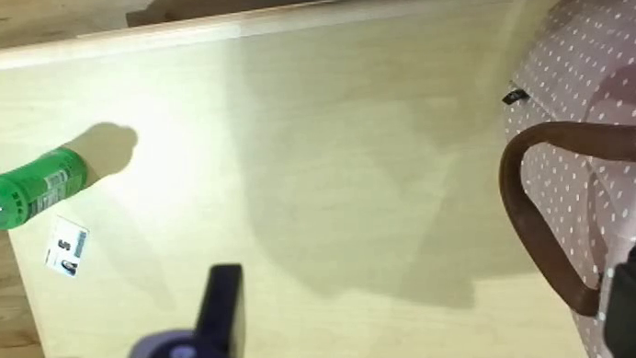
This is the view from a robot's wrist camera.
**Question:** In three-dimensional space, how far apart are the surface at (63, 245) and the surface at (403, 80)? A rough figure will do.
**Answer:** 554mm.

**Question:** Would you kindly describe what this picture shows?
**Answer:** A pale wooden surface holds a green bottle and a small white card on the left, with a polka-dot fabric item with a brown strap on the right and dark gripper parts at the edges.

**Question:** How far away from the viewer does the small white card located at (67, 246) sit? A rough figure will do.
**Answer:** 990mm.

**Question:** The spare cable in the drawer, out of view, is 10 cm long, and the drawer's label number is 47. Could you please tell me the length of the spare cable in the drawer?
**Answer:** 10 cm

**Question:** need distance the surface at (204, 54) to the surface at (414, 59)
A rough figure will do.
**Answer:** 262mm.

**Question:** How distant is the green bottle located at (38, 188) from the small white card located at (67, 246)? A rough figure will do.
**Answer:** 182mm.

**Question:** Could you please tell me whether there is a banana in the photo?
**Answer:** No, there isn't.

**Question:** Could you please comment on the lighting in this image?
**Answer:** A bright glare falls on the left of the surface, with soft shadows elsewhere.

